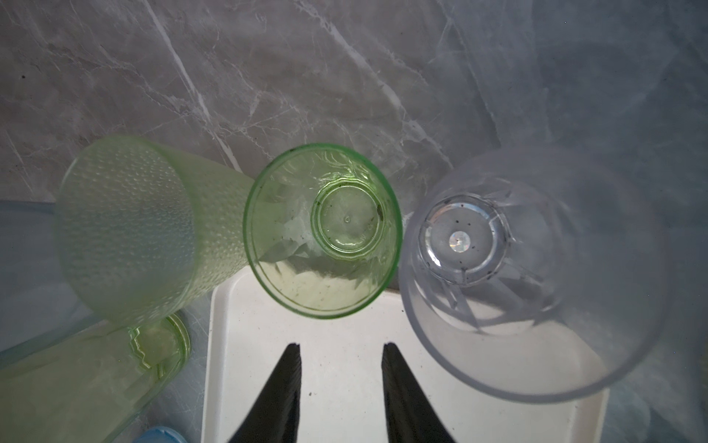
jaw tip to the white tray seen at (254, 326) distance: 13.6 centimeters
jaw tip to the wide green translucent tumbler seen at (119, 223) distance: 13.4 centimeters
